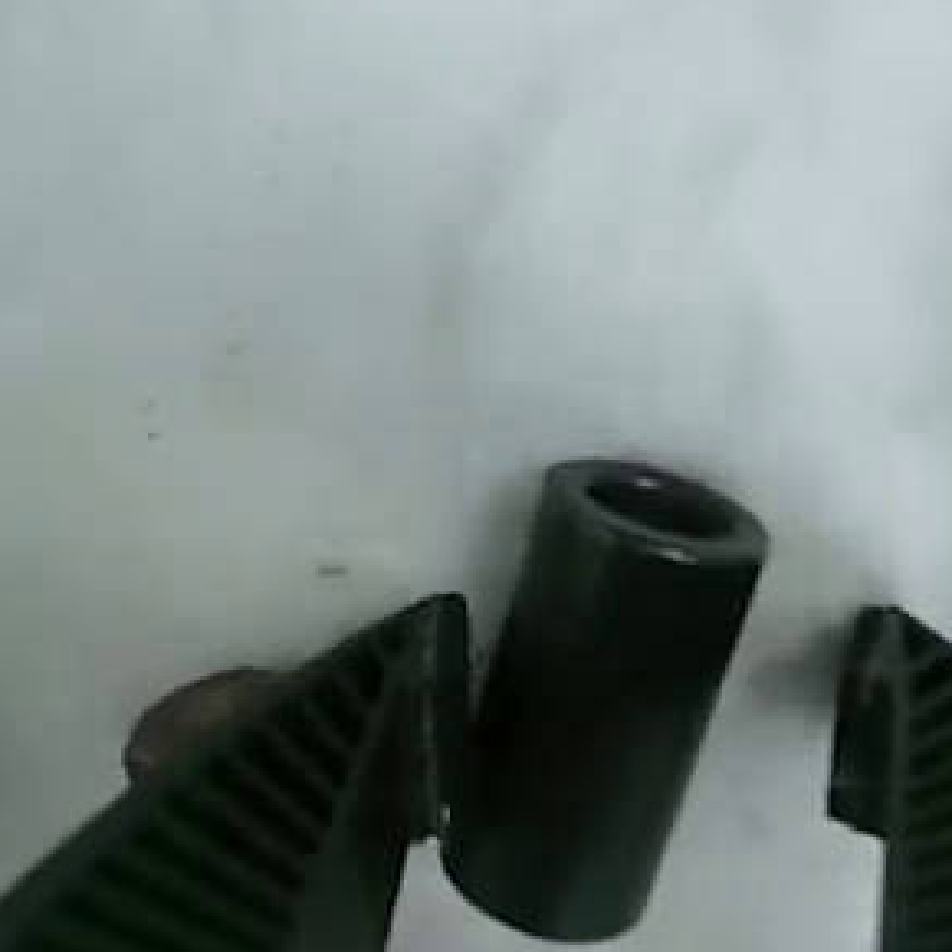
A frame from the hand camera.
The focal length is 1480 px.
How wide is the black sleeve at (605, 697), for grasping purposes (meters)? about 0.019 meters
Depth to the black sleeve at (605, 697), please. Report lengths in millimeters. about 125 millimeters
